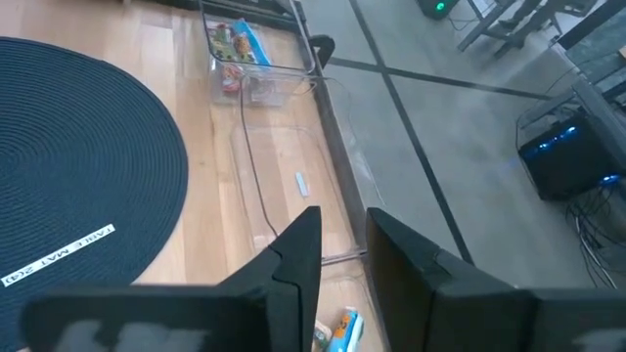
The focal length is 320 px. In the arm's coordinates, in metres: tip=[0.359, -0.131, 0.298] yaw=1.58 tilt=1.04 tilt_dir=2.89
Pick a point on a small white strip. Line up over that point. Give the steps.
Small white strip: at (94, 236)
Spot straight below the gripper: (208, 343)
Gap right in the picture: about -0.141 m
Gap up in the picture: about 0.095 m
Picture right, in the arm's axes = (cos(yaw), sin(yaw)) = (cos(1.58), sin(1.58)) = (-0.009, 1.000)
Picture up, in the arm's axes = (-sin(yaw), cos(yaw)) = (-1.000, -0.009)
Move = gap right * picture right + gap up * picture up = -0.141 * (-0.009, 1.000) + 0.095 * (-1.000, -0.009) = (-0.094, -0.142) m
Target = tip + move = (0.359, -0.131) + (-0.094, -0.142) = (0.265, -0.273) m
Distance to move = sqrt((-0.094)^2 + (-0.142)^2) = 0.170 m
Already lined up (within 0.02 m)? 0.170 >= 0.02, so no
